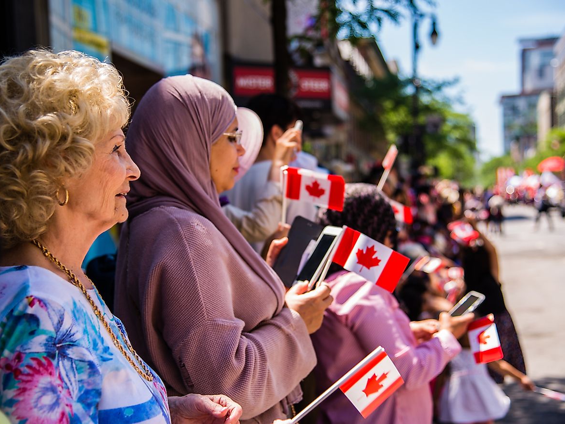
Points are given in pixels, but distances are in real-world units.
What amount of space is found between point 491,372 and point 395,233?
90.5 inches

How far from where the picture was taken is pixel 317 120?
55.9 feet

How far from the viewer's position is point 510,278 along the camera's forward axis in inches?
571

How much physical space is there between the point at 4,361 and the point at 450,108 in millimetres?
40072

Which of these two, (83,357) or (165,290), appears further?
(165,290)

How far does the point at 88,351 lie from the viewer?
136 cm

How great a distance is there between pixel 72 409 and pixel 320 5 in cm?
547

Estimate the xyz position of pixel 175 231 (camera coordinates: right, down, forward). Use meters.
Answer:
(-0.33, 0.06, 2.11)

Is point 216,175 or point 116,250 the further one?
point 116,250

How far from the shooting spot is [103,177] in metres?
1.60

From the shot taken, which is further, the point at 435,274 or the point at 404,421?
the point at 435,274

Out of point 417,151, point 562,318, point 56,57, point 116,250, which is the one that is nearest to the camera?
point 56,57

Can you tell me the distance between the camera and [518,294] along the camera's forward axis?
1233 cm

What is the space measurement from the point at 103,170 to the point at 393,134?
3837cm

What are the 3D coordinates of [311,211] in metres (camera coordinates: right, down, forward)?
(0.16, 0.00, 3.68)

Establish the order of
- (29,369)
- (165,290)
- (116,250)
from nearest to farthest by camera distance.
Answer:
(29,369)
(165,290)
(116,250)

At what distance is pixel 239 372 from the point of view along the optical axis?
203 cm

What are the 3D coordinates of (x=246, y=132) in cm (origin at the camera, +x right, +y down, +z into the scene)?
(-16, -36, 309)

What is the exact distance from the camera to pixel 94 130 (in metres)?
1.53

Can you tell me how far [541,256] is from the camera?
18.5 meters

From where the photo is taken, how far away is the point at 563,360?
7.59 meters

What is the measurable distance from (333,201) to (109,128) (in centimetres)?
147

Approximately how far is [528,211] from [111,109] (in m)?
59.9
